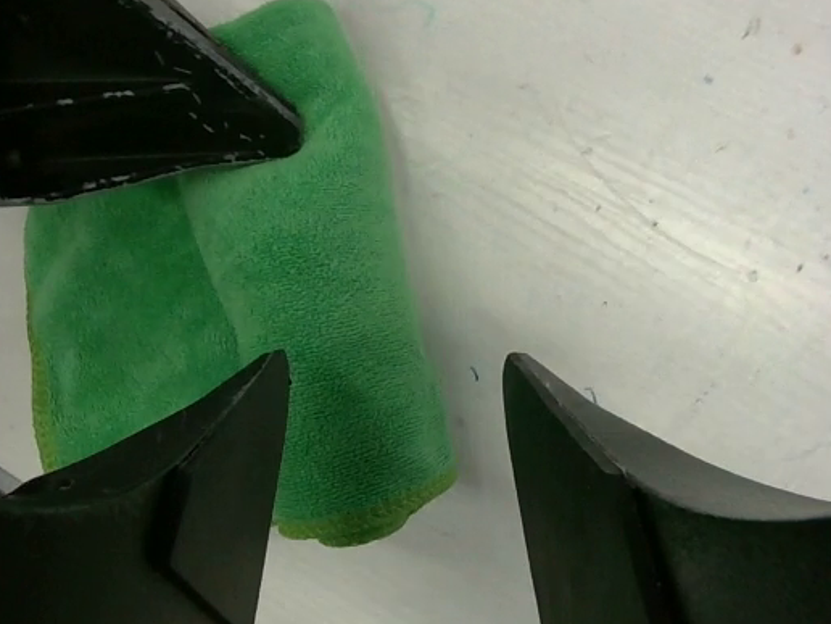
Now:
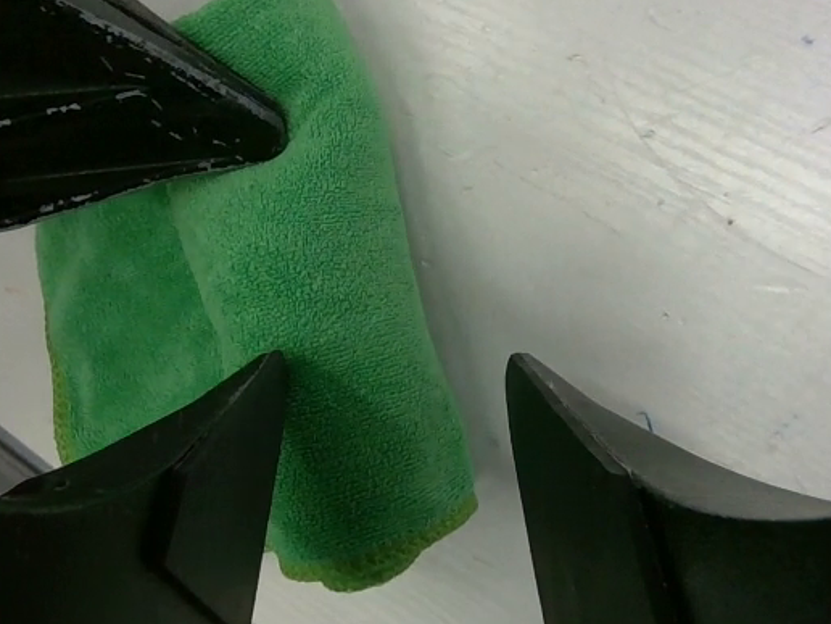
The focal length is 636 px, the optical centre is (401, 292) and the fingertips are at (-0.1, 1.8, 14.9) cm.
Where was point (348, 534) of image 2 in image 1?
[357, 490]
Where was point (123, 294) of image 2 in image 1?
[117, 283]
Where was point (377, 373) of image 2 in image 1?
[382, 346]
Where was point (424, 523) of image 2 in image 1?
[419, 482]
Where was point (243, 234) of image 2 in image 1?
[267, 218]
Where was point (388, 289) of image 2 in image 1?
[391, 274]
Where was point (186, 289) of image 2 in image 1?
[182, 280]
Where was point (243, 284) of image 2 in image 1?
[266, 262]
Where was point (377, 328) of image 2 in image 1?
[382, 307]
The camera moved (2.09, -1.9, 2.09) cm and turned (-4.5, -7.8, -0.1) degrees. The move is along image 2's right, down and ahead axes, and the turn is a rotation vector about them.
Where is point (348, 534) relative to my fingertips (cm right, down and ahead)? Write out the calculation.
In image 1: (357, 490)
Lens distortion: small
Corrected for the turn = (357, 490) rotated by (4.5, 7.8, 0.1) degrees = (443, 436)
Parallax in y = 436 - 534 = -98 px
Pixels from centre = 436 - 292 = 144 px
Depth = (focal length * move down - pixels from centre * move ahead) / parallax = (636 * (-1.9) - 144 * 2.09) / (-98) = (-1208.4 - 300.96) / (-98) = -1509.36 / (-98) = 15.4 cm
Right of the camera = (x - centre x) * depth / focal length = (348 - 401) * 15.4 / 636 = -1.3 cm
Down from the camera = (y - centre y) * depth / focal length = (534 - 292) * 15.4 / 636 = 5.9 cm
Offset = (right, down, depth) - fingertips = (-1.3, 5.9, 15.4) - (-0.1, 1.8, 14.9) = (-1.2, 4.1, 0.5) cm
Between the fingers? no
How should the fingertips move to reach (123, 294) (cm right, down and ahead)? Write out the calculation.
In image 1: (117, 283)
Lens distortion: small
Corrected for the turn = (117, 283) rotated by (4.5, 7.8, 0.1) degrees = (215, 234)
Parallax in x = 215 - 123 = 92 px
Pixels from centre = 215 - 401 = -186 px
Depth = (focal length * move right - pixels from centre * move ahead) / parallax = (636 * 2.09 - (-186) * 2.09) / 92 = (1329.24 - (-388.74)) / 92 = 1717.98 / 92 = 18.7 cm
Right of the camera = (x - centre x) * depth / focal length = (123 - 401) * 18.7 / 636 = -8.2 cm
Down from the camera = (y - centre y) * depth / focal length = (294 - 292) * 18.7 / 636 = 0.1 cm
Offset = (right, down, depth) - fingertips = (-8.2, 0.1, 18.7) - (-0.1, 1.8, 14.9) = (-8.1, -1.7, 3.8) cm
Between the fingers? no
